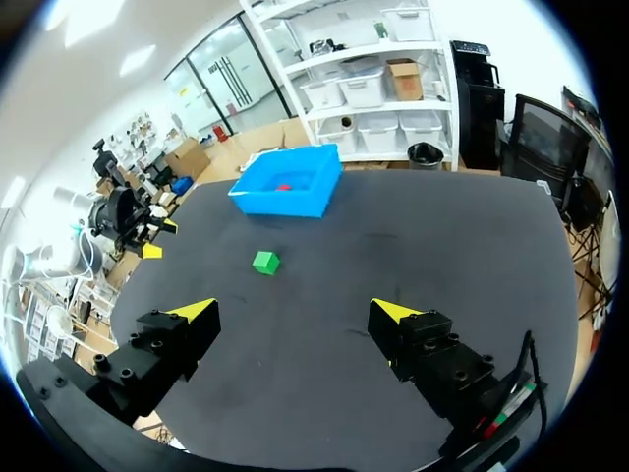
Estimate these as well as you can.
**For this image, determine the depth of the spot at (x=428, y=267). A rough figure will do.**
25cm

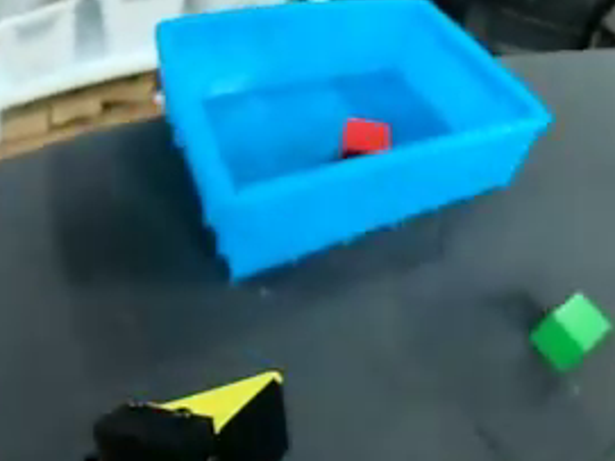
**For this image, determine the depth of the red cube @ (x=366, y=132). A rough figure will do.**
30cm

